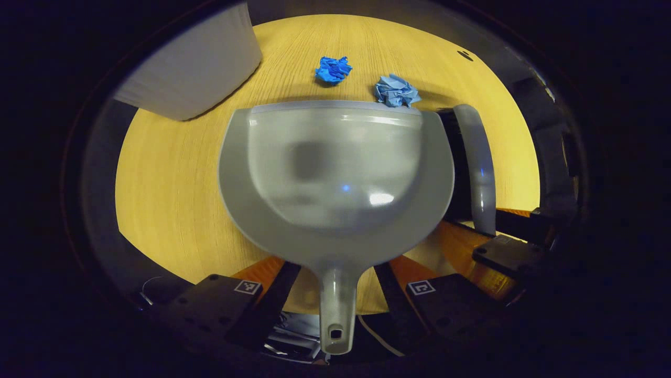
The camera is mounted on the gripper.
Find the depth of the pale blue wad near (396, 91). ~14.3 cm
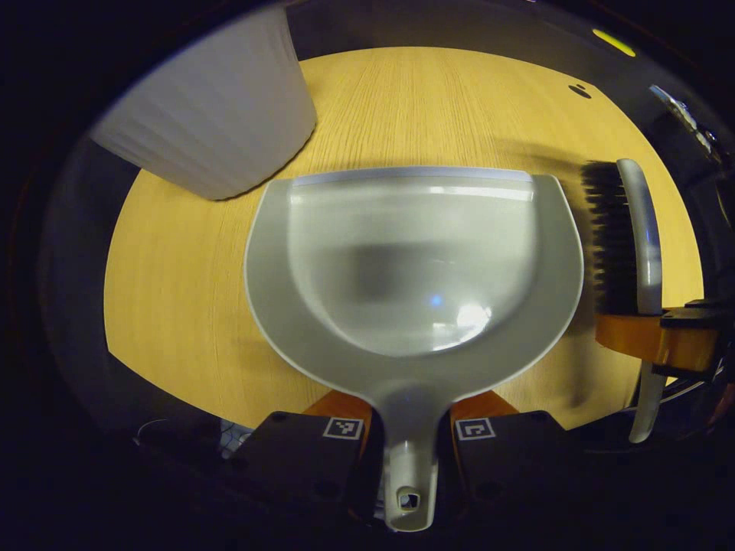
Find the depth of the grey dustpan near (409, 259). ~15.8 cm
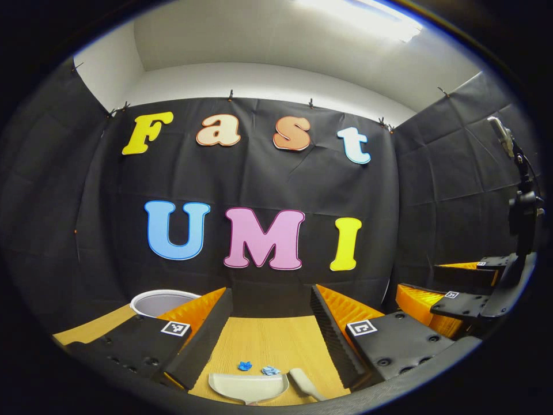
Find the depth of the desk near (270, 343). ~44.4 cm
